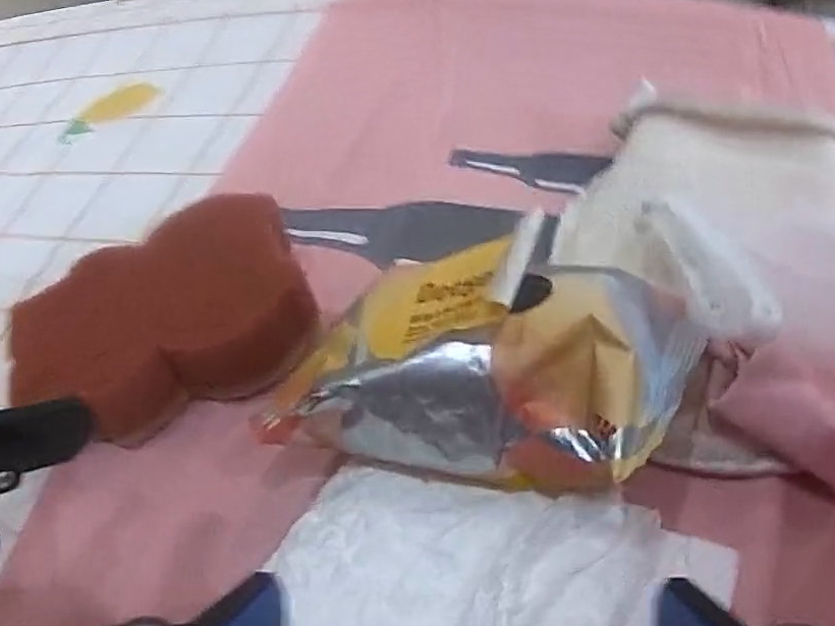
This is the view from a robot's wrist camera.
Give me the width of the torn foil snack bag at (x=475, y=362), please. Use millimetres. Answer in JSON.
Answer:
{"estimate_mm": 67}
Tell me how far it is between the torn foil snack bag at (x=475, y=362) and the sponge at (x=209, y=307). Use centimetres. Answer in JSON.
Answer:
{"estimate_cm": 10.3}
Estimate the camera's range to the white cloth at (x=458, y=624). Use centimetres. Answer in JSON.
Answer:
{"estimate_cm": 19.8}
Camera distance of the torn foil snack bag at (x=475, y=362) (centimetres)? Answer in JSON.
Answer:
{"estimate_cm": 19.8}
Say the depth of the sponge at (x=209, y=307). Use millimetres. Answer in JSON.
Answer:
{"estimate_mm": 244}
